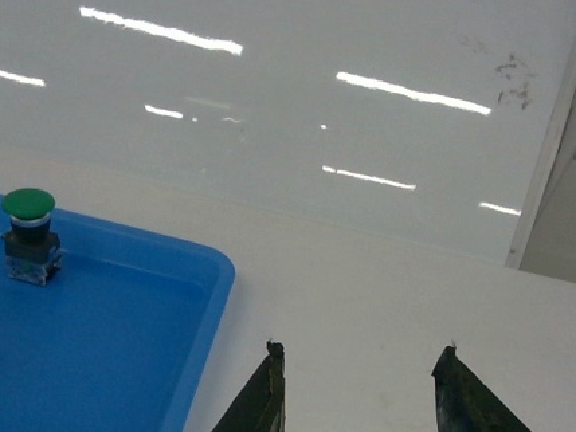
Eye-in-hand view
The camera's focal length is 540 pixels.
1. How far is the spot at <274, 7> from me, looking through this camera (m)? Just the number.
0.617
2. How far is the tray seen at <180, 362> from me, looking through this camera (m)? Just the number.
0.420
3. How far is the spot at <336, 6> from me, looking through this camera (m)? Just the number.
0.617
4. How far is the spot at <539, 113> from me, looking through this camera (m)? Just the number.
0.645
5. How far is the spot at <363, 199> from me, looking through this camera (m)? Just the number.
0.659
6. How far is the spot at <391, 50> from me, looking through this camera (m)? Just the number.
0.627
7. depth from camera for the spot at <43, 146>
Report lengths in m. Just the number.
0.652
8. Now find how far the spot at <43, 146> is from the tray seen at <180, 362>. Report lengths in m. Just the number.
0.367
